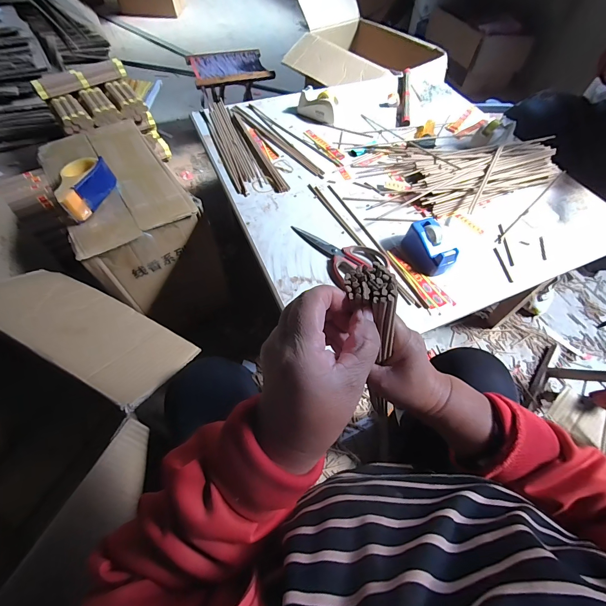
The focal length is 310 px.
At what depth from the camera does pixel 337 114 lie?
81.3 cm

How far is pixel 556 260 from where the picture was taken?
1.963 ft

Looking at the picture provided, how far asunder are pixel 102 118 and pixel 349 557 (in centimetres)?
140.7

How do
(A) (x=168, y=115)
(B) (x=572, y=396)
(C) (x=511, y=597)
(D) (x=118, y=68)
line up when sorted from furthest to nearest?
(A) (x=168, y=115), (D) (x=118, y=68), (B) (x=572, y=396), (C) (x=511, y=597)

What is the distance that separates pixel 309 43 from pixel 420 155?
0.697 m

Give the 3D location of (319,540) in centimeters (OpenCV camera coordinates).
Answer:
(1.0, 14.8, 19.5)

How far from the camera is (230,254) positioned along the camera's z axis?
3.624 ft

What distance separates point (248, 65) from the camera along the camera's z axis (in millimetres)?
1300

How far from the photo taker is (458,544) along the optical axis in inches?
7.59

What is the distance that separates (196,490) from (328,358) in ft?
0.411

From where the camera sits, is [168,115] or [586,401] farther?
[168,115]

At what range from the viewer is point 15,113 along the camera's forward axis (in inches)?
50.49

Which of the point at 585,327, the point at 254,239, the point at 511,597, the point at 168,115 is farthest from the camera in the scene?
the point at 168,115

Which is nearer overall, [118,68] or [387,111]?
[387,111]

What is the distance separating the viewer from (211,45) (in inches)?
76.45

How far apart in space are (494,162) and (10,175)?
5.441ft

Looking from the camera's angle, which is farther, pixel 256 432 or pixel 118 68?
pixel 118 68

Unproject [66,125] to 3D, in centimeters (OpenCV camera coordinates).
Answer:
(-80.0, -60.1, 103.2)

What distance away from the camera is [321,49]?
1.055 m

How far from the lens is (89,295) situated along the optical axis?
59.1cm

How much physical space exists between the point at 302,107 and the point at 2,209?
2.597 feet

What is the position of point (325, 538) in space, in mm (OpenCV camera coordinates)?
(14, 147, 196)

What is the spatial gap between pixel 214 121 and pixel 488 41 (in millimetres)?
1571
